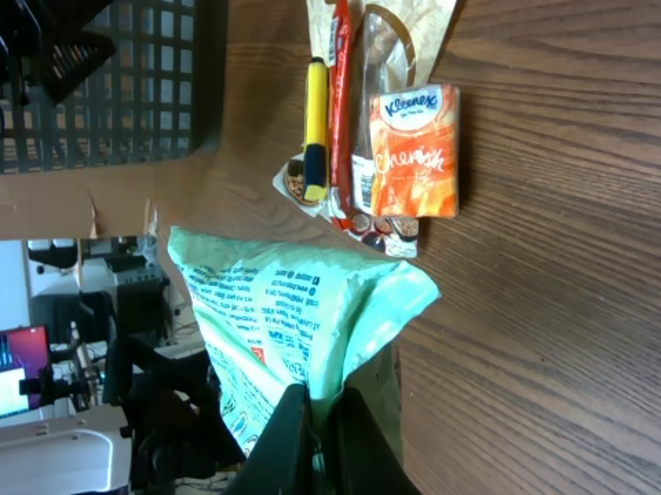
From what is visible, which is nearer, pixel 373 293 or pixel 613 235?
pixel 373 293

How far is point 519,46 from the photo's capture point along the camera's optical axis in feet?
0.776

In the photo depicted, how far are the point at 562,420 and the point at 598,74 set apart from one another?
17.4cm

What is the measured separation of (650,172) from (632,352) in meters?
0.082

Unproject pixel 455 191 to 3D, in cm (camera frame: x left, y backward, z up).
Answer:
(-7.2, -25.8, 3.2)

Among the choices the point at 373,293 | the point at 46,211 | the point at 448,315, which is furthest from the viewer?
the point at 46,211

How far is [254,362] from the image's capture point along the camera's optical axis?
4.46 inches

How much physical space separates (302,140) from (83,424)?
12.69 inches

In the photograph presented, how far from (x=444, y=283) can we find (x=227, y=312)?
203 millimetres

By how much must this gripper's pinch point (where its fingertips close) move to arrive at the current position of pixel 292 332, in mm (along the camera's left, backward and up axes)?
(8, -5, 15)

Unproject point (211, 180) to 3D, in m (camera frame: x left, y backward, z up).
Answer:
(0.167, -0.627, 0.094)

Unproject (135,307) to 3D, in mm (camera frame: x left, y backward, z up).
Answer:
(1405, -3214, -432)

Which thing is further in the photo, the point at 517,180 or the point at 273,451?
the point at 517,180

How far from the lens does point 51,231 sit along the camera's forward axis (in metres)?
0.812

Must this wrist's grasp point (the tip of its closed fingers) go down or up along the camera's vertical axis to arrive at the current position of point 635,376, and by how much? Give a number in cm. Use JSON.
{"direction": "down", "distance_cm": 2.5}

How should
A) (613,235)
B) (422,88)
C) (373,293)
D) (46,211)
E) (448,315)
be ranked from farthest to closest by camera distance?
(46,211)
(448,315)
(422,88)
(613,235)
(373,293)

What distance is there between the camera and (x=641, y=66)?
0.629 ft

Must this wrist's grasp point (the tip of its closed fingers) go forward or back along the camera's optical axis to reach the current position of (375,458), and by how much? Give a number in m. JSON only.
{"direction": "back", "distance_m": 0.032}

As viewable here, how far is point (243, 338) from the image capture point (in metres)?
0.115

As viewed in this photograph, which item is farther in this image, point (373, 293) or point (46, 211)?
point (46, 211)

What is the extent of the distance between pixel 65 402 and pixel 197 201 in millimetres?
2485

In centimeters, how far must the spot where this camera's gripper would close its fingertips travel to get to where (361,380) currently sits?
1.0

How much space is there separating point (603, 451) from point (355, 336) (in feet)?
0.652

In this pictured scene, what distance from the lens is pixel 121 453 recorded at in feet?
1.286

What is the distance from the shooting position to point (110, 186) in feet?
2.808

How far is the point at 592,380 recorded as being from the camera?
0.220 metres

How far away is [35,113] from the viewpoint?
0.442m
